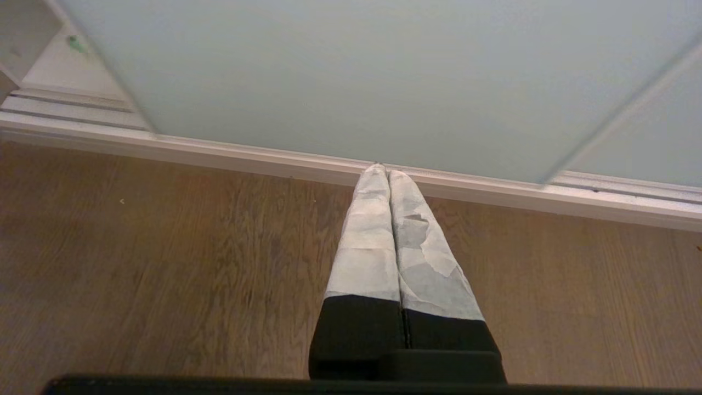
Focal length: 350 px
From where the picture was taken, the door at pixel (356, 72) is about 50.9 centimeters away.
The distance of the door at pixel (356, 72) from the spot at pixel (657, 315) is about 76.1 centimeters.
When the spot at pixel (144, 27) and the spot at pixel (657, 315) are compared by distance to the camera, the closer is the spot at pixel (144, 27).
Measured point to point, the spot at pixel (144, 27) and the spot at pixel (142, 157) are 37.1 centimeters apart.
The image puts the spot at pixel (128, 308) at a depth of 64.3 centimeters.
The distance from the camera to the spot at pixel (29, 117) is 73.0 centimeters.
